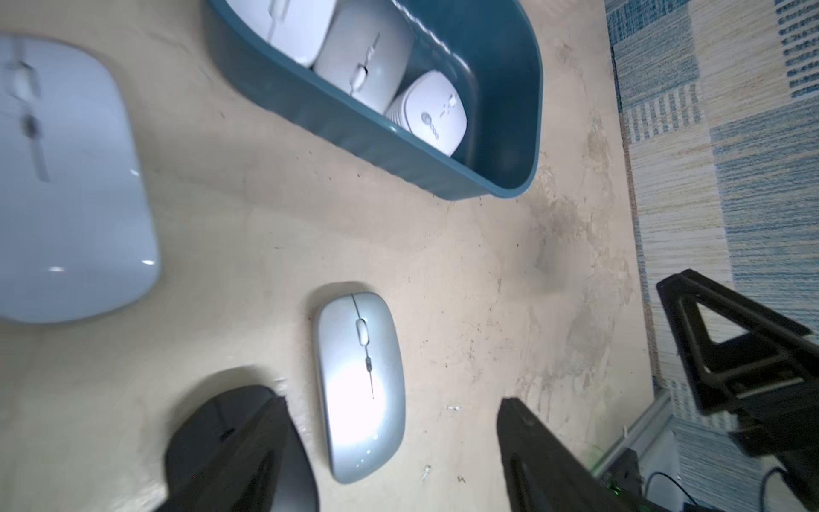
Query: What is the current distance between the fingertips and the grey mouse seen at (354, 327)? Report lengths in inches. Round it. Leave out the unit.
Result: 3
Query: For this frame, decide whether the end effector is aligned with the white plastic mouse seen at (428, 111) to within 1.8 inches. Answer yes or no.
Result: No.
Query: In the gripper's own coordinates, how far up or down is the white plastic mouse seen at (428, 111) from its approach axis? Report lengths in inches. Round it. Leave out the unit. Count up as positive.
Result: 3
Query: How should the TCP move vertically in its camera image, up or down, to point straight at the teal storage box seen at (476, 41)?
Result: up
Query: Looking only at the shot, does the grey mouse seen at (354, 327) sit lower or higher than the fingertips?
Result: Higher.
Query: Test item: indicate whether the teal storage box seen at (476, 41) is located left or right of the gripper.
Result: right
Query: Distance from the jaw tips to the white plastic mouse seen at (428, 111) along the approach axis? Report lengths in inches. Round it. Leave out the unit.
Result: 6
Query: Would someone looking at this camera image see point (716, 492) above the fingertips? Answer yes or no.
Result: No.
